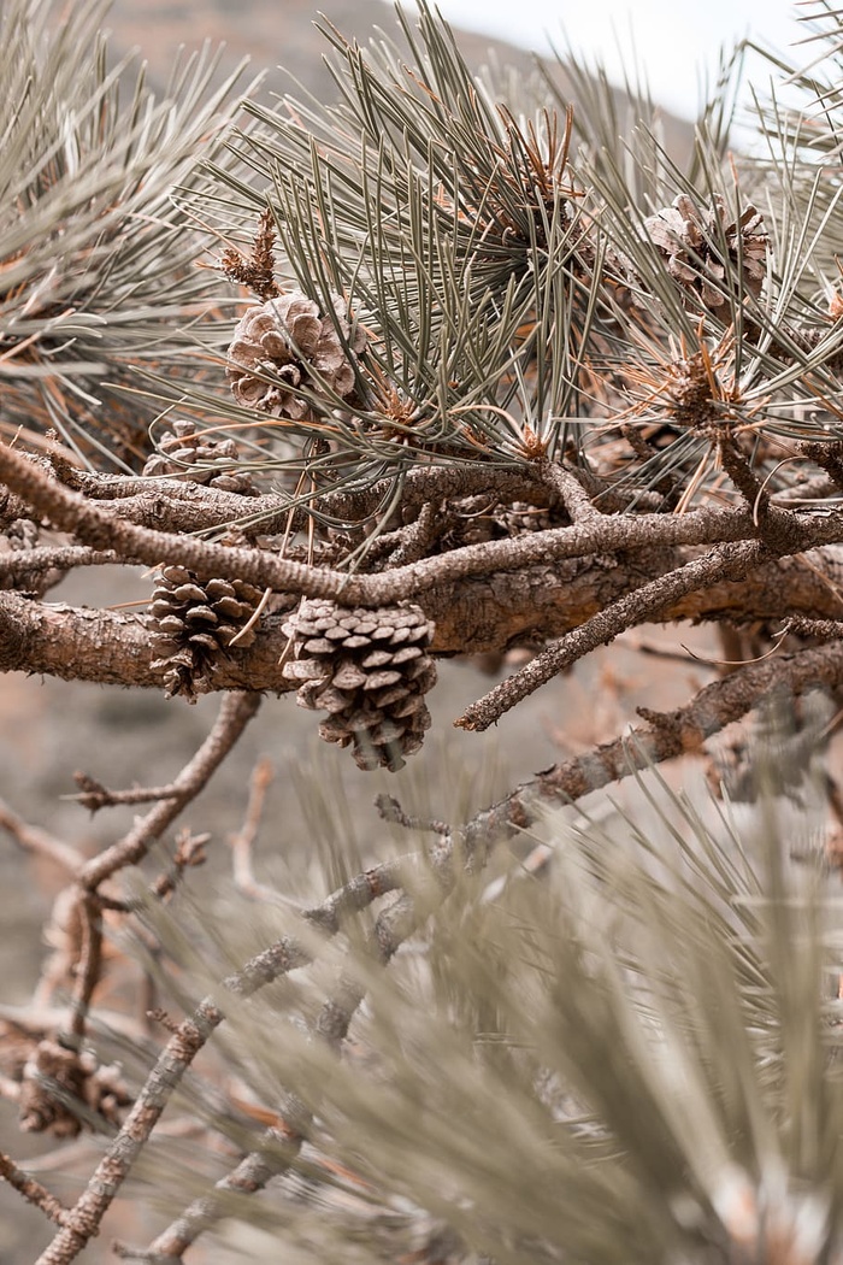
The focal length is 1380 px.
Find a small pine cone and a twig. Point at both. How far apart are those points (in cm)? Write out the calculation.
Small pine cone: pixel (364, 676), depth: about 52.4 cm
Twig: pixel (611, 628), depth: about 57.5 cm
Gap across the image: about 10.2 cm
Depth gap = 57.5 - 52.4 = 5.1 cm
Total distance = sqrt(gap across the image^2 + depth gap^2) = sqrt(10.2^2 + 5.1^2) = 11.4 cm
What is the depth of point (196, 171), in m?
0.76
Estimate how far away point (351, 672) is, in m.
0.52
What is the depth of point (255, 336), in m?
0.56
